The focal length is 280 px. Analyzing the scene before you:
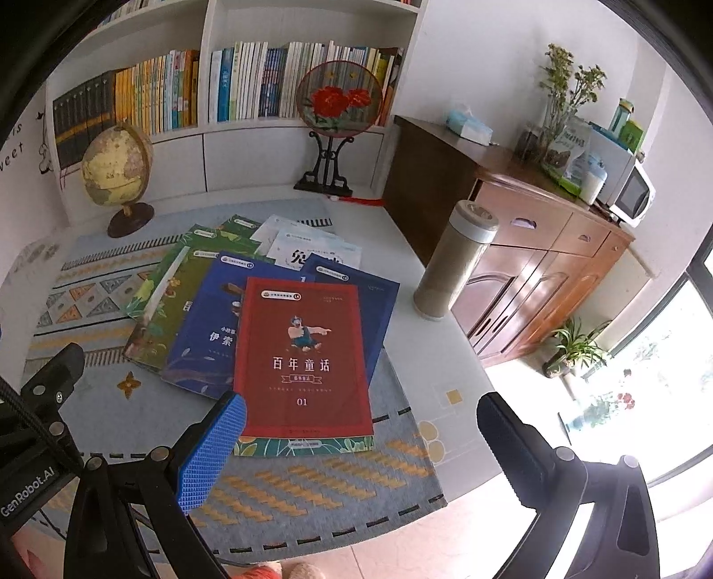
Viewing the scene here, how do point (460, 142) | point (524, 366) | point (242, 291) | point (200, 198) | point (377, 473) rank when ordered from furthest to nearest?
point (524, 366)
point (200, 198)
point (460, 142)
point (242, 291)
point (377, 473)

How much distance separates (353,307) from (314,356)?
0.329ft

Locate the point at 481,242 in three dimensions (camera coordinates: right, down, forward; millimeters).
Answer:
(164, -98, 335)

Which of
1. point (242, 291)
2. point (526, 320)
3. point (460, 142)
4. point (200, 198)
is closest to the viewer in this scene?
point (242, 291)

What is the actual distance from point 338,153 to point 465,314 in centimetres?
59.6

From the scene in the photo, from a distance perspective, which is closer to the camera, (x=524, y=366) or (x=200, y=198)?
(x=200, y=198)

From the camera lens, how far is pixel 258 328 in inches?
13.56

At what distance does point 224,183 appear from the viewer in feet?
2.024

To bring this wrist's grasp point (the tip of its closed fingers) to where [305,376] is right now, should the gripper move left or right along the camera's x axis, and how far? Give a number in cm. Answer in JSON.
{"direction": "left", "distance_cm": 6.8}

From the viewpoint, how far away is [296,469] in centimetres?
27.1

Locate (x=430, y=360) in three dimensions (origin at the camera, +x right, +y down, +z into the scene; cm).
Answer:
(10.7, 6.9, 40.6)

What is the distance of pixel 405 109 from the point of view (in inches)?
23.07

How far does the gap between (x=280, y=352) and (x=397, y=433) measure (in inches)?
7.07

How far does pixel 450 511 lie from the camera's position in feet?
2.695

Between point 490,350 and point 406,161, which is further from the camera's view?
point 490,350

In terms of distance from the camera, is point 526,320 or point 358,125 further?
point 526,320

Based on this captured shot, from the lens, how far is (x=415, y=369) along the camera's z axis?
0.392 metres

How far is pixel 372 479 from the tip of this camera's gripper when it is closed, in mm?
215

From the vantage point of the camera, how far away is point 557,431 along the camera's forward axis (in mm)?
1156

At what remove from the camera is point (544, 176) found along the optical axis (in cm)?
59.4

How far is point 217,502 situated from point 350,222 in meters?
0.585

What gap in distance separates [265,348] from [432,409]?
0.779 ft

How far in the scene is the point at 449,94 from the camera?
560 millimetres

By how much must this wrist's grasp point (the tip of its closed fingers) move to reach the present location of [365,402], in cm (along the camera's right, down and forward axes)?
(0.5, 7.2, 20.0)

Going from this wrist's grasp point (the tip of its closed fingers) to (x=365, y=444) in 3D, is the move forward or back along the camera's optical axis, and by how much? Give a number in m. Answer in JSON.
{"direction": "forward", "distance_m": 0.175}

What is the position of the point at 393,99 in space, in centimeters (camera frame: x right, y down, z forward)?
(8.9, -57.1, 55.6)

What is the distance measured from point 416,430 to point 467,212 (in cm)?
29.3
